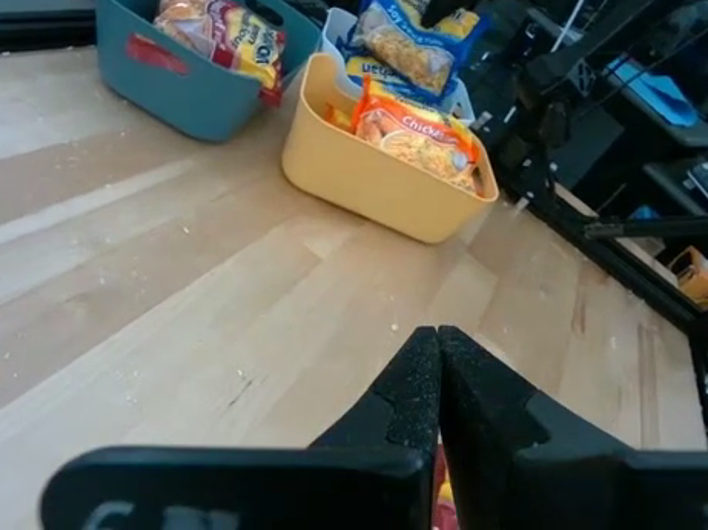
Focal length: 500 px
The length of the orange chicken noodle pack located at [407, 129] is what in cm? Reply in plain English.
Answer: The real-world length of the orange chicken noodle pack located at [407, 129] comes to approximately 12.8 cm.
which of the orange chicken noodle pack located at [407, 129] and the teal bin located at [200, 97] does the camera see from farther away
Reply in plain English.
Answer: In this photo, of the orange chicken noodle pack located at [407, 129] and the teal bin located at [200, 97], the more distant one is the orange chicken noodle pack.
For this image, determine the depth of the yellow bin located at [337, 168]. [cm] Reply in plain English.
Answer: Relative to the camera, the yellow bin located at [337, 168] sits at a depth of 44.1 cm.
